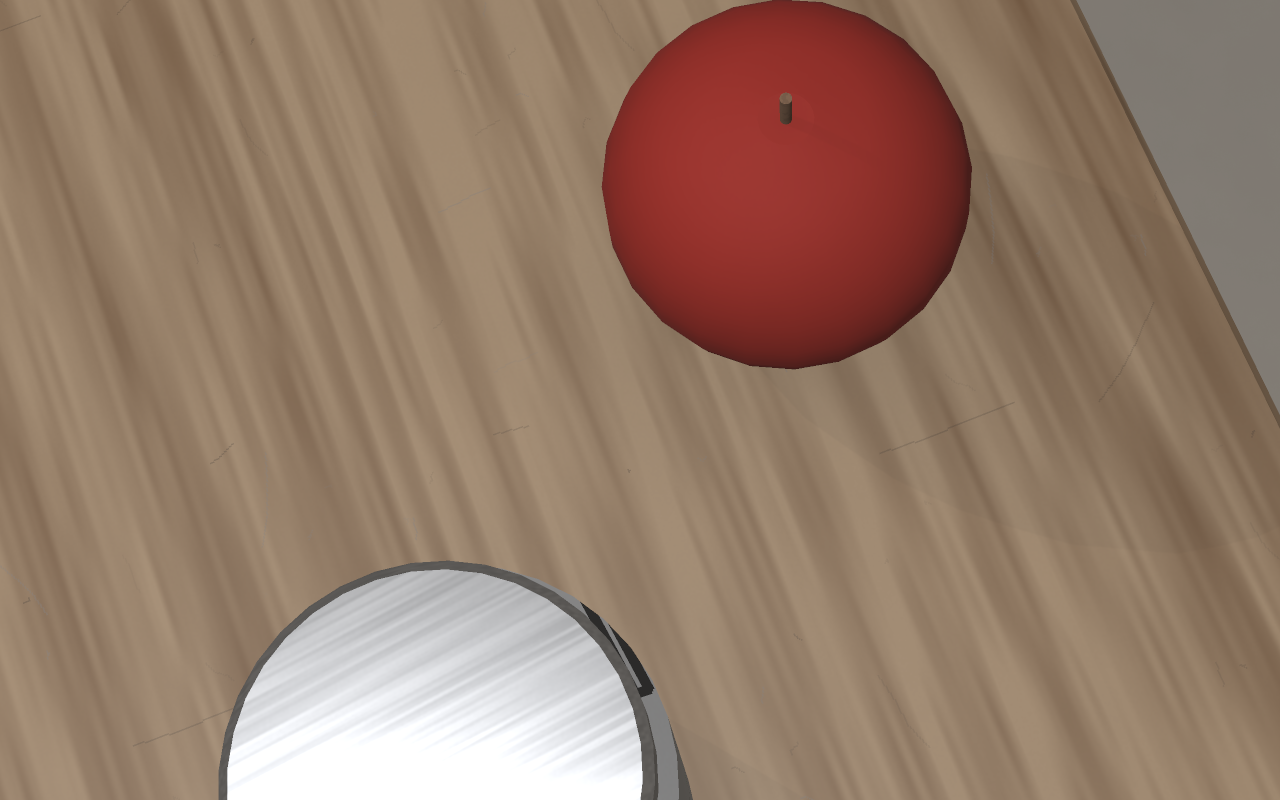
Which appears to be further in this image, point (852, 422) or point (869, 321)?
point (852, 422)

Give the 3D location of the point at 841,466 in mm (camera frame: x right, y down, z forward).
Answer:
(46, 15, 532)

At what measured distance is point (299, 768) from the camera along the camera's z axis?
403mm

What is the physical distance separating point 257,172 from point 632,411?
0.108 metres

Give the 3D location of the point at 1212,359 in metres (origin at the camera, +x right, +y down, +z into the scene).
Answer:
(0.130, -0.009, 0.534)

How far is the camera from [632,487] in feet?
1.751

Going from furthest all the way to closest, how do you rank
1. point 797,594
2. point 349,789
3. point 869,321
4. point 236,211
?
point 236,211 > point 797,594 > point 869,321 > point 349,789

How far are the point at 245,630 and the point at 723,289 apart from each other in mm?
137

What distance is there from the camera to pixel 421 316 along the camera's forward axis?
548 mm

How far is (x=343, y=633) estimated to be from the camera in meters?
0.409

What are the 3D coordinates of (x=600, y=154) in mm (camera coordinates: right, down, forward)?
(-9, -58, 557)

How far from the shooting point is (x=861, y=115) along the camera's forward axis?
479 millimetres

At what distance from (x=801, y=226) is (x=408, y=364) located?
11.4 cm

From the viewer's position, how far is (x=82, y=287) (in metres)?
0.556

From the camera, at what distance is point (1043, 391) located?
0.534 metres

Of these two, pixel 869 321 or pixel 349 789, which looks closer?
pixel 349 789

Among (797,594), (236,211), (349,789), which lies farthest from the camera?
(236,211)

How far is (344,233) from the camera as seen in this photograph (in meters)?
0.555

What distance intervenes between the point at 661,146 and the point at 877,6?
0.339 feet

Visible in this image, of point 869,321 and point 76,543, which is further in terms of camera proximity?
point 76,543

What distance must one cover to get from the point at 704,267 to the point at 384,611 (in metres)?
0.114

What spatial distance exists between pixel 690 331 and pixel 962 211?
63 mm

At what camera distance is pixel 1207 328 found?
21.11 inches
